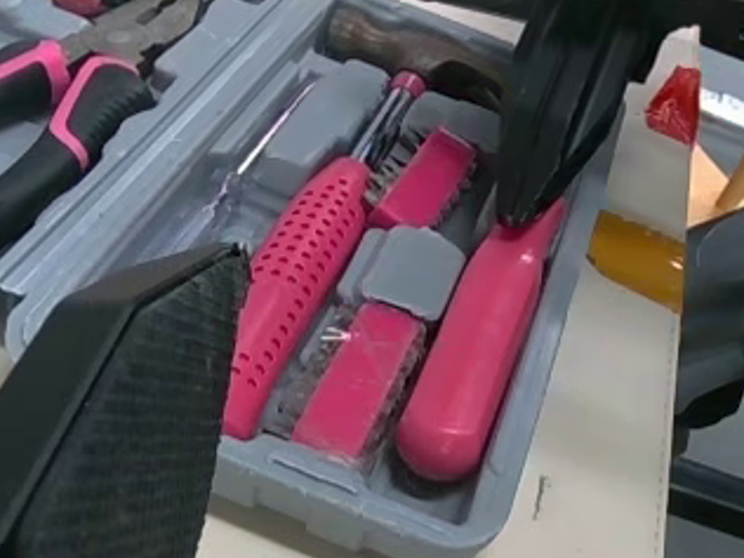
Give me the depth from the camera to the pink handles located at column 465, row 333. About 23.7 cm
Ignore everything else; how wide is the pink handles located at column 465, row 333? About 2.2 cm
